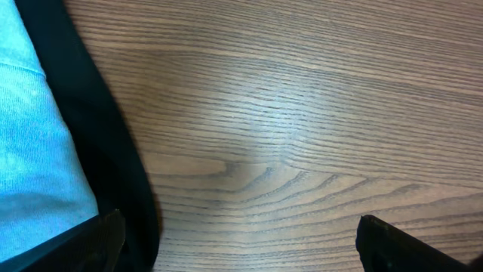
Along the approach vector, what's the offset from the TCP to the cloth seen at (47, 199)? 5.4 centimetres
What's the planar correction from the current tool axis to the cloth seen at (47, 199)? left 12.8 centimetres and down 3.6 centimetres
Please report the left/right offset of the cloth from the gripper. left 12.8 centimetres
